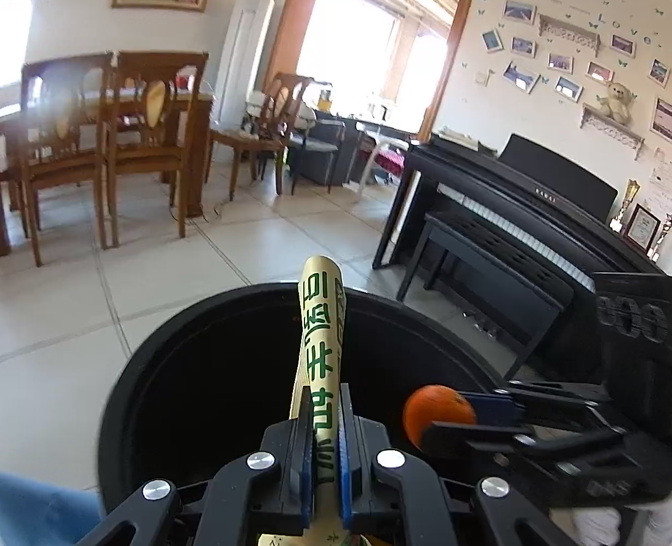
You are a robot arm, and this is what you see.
| distant one of the surface at (321, 32), the surface at (350, 69) | surface at (350, 69) |
| the surface at (150, 296) range from camera (m) | 1.30 |
| estimated depth of the surface at (186, 317) (m) | 0.20 |
| depth of the surface at (85, 461) (m) | 0.63 |
| nearer to lens (the surface at (55, 185) / the surface at (134, 219)) | surface at (55, 185) |
